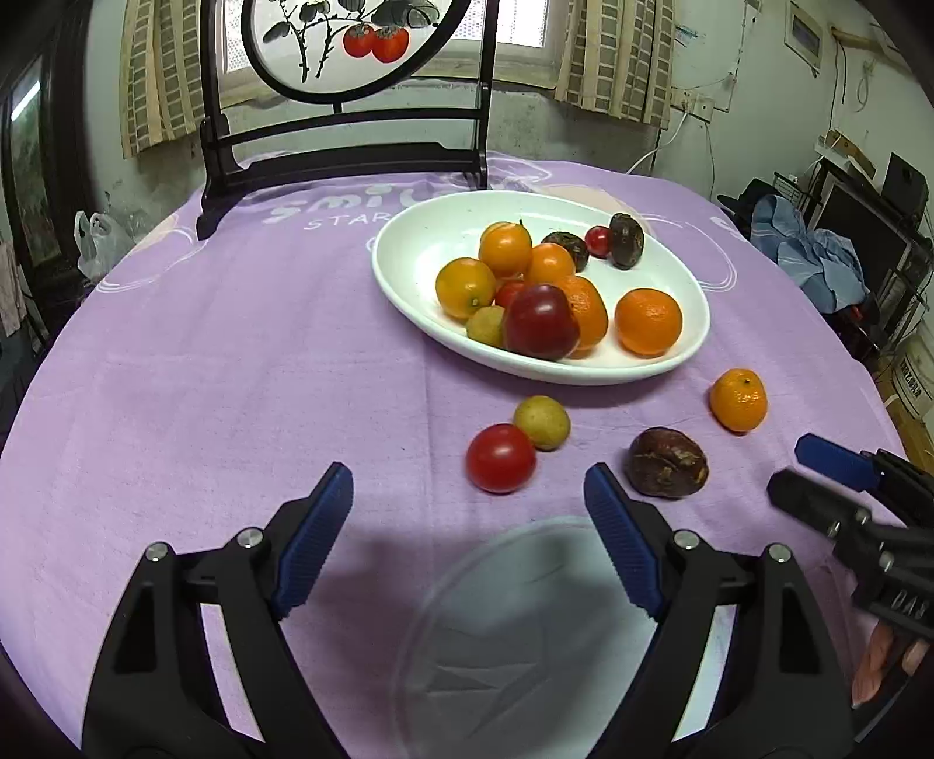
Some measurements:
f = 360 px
To get the orange located at (737, 396) onto the white plate located at (432, 233), is the required image direction down or up?
A. up
B. down
A
to bring the dark brown fruit located at (666, 465) to the white plate located at (432, 233), closer to camera or farther from camera?
A. closer
B. farther
B
Which side of the image would the red tomato located at (501, 454) move toward on its way to the dark brown fruit located at (666, 465), the left or the right?
A. right
B. left
A
To get the red tomato located at (501, 454) to the white plate located at (432, 233), which way does it have to go in the frame: down or up?
A. up
B. down
A
On the image's horizontal axis, does the orange located at (737, 396) fall left or right of the white plate located at (432, 233)?
A. left
B. right
B
